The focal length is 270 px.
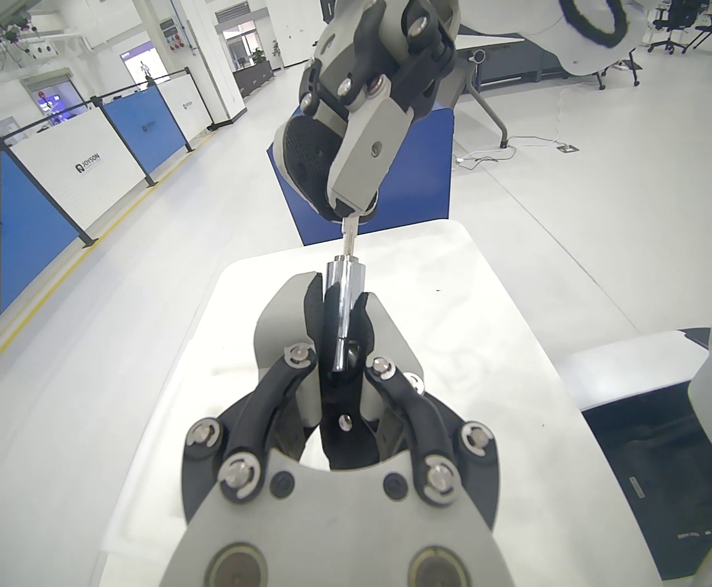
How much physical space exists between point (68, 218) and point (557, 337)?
4.011 metres

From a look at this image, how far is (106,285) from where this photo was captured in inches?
78.84

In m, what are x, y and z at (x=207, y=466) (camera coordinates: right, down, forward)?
(-0.032, 0.040, 0.061)

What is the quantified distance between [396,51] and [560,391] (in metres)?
0.399

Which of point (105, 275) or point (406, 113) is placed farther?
point (105, 275)

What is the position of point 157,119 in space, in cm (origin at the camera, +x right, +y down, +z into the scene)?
(-277.2, -269.4, 381.0)

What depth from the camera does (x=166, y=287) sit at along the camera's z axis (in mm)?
1797

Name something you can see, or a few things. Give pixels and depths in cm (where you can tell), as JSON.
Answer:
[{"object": "silver key", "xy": [350, 237]}, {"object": "lock", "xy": [345, 312], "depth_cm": 11.8}]

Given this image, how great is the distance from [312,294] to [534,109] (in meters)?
3.745

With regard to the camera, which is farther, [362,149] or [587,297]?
[587,297]

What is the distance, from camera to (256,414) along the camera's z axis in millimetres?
72

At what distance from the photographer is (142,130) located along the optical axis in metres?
3.535

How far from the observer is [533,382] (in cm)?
33.6

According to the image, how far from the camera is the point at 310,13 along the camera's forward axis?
5006 millimetres

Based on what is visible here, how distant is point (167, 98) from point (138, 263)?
3.699m

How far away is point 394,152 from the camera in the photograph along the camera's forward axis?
0.374ft

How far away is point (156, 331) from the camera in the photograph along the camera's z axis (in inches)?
59.37

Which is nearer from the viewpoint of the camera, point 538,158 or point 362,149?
point 362,149
